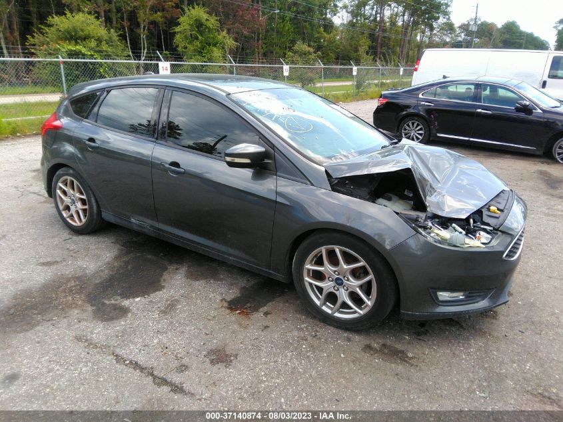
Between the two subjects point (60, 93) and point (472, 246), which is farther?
point (60, 93)

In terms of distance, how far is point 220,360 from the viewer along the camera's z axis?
2539 millimetres

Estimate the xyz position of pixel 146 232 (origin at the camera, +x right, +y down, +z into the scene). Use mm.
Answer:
(-1225, 194, 3732)

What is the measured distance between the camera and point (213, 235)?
3270 mm

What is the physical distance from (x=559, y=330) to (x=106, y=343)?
3099 mm

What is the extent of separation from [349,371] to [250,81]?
2665 mm

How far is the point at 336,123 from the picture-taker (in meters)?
3.67

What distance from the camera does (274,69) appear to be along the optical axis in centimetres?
1814

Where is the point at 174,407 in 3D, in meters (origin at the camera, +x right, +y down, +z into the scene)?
(-0.57, 1.05, 2.19)

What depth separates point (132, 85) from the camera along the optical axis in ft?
12.4

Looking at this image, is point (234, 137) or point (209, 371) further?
point (234, 137)

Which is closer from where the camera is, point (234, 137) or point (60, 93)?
point (234, 137)

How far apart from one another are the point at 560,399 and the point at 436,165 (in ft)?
6.15

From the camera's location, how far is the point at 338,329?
9.35 feet

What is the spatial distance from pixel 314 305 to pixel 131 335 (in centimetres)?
126

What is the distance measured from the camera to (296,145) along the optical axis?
303cm

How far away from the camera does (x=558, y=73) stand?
11.4 m

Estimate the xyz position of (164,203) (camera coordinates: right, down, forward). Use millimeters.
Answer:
(-988, -62, 3457)

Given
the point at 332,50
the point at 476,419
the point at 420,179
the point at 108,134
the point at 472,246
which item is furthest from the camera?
the point at 332,50

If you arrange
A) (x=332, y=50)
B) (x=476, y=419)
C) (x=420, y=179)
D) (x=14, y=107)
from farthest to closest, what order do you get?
(x=332, y=50), (x=14, y=107), (x=420, y=179), (x=476, y=419)

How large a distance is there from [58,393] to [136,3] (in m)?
36.9

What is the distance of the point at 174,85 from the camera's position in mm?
3488

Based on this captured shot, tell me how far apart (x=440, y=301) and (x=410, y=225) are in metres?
0.53
